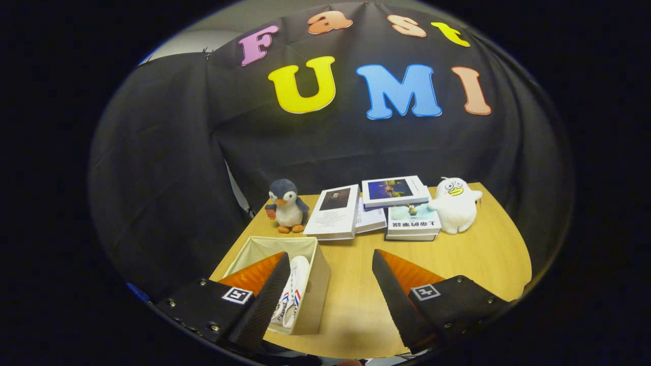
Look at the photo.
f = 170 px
In this image, which is closer: the surface at 237,166 or the grey penguin plush @ 287,205?
grey penguin plush @ 287,205
Checking: how far is the open beige fabric storage box @ 311,247 from my camera right now in m?
0.364
What's the straight distance from the grey penguin plush @ 287,205 over to the surface at 442,184 in m?
0.551
Which of the surface at 233,79 and the surface at 445,230 is the camera farther from?
surface at 233,79
Now determine: the surface at 435,272 or the white duck plush @ 456,204, which is farther from the camera?
white duck plush @ 456,204
So how far is the surface at 237,166 from the open beige fabric storage box @ 311,247 in m?
0.859
Can you see whether the surface at 186,197 or the surface at 382,242 is farther from the camera?
surface at 186,197
what is distance of the surface at 442,184 to the camera
I need it in m.
0.475
